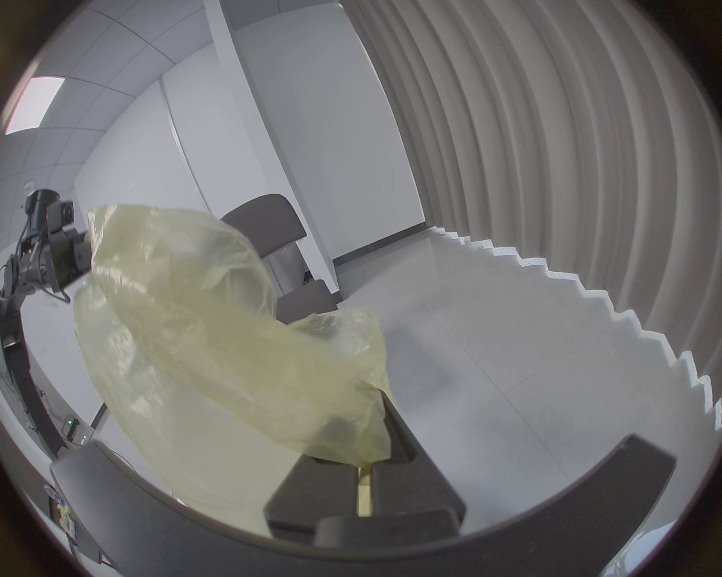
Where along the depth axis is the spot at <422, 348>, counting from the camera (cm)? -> 82.6 centimeters.
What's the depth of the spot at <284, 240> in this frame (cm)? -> 67.0 centimeters.
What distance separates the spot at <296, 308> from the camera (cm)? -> 59.0 centimeters.
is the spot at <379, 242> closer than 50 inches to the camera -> No.
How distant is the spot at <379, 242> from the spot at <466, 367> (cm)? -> 159.2 centimeters.
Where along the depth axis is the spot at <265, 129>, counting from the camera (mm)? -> 870 millimeters.
